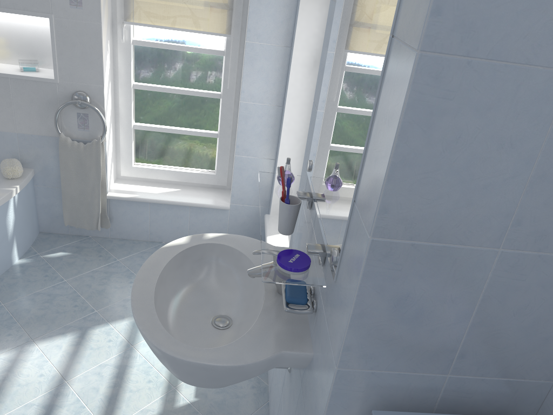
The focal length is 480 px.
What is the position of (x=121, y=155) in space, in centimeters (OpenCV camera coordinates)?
(-99, -33, 307)

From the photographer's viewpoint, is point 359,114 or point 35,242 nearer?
point 359,114

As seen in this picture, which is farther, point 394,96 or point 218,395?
point 218,395

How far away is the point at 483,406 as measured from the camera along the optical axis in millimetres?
1113

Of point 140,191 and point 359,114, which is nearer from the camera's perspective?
point 359,114

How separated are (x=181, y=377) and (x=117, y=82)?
2.09m

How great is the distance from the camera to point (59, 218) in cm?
305

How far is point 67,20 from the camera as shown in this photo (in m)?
2.51

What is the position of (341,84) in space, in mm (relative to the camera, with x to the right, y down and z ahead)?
(165, -316, 1228)

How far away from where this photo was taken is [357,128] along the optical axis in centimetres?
102

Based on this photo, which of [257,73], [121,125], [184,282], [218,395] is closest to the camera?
[184,282]

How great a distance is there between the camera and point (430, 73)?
2.43 ft

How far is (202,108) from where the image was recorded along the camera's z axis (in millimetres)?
2965

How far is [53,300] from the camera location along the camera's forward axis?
8.36 feet

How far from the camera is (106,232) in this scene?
3.12 m

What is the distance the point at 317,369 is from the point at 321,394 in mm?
80

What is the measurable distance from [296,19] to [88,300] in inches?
73.2

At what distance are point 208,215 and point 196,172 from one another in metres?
0.31

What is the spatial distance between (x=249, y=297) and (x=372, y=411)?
65cm

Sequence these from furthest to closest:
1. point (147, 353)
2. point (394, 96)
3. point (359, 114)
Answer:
point (147, 353), point (359, 114), point (394, 96)

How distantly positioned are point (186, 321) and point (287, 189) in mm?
596

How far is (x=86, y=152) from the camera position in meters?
2.78

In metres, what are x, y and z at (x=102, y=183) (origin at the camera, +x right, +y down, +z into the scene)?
(-1.06, -0.14, 2.92)
